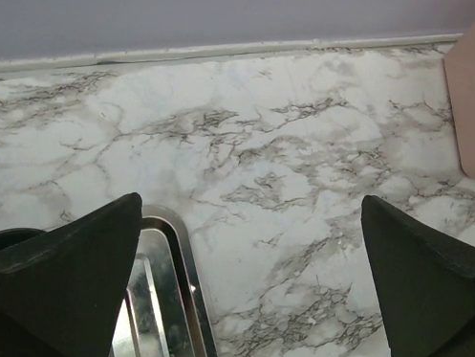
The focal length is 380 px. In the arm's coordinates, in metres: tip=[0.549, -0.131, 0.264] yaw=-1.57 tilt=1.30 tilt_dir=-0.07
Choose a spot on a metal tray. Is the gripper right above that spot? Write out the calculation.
Metal tray: pixel (163, 339)
Spot straight below the gripper: (201, 274)
Gap right in the picture: about -0.029 m
Gap up in the picture: about -0.057 m
Picture right, in the arm's axes = (cos(yaw), sin(yaw)) = (cos(-1.57), sin(-1.57)) = (0.001, -1.000)
Picture up, in the arm's axes = (-sin(yaw), cos(yaw)) = (1.000, 0.001)
Move = gap right * picture right + gap up * picture up = -0.029 * (0.001, -1.000) + (-0.057) * (1.000, 0.001) = (-0.057, 0.029) m
Goal = tip + move = (0.549, -0.131) + (-0.057, 0.029) = (0.492, -0.102) m
Length of the move = sqrt((-0.057)^2 + 0.029^2) = 0.064 m
Lined up (within 0.02 m)? 0.064 >= 0.02, so no
